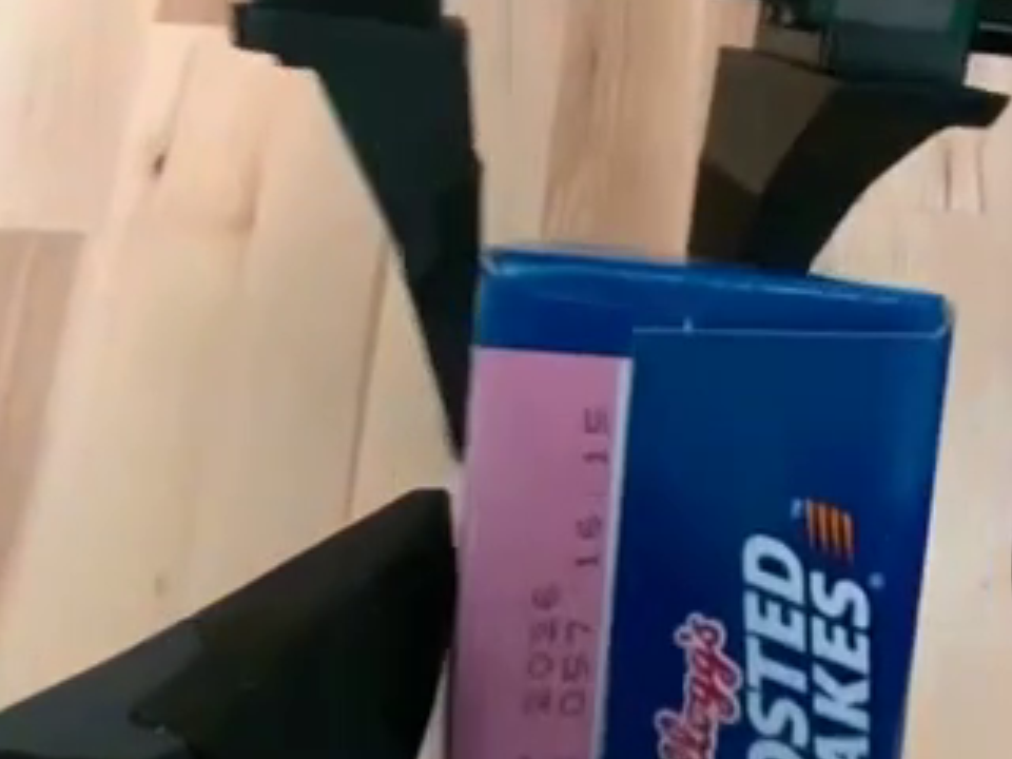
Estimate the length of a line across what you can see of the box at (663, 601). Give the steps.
Real span ≈ 3.8 cm
Opposite edges: (462, 585), (916, 623)
Apparent span = sqrt((916 - 462)^2 + (623 - 585)^2) = 456 px
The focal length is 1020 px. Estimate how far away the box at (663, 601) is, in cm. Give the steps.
Depth = focal length * real span / apparent span = 1020 * 3.8 / 456 = 8.5 cm
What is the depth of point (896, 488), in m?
0.085
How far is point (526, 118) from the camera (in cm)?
31.5
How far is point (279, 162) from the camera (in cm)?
31.3
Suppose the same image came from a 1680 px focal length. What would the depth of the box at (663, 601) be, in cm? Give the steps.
Depth = focal length * real span / apparent span = 1680 * 3.8 / 456 = 14.0 cm
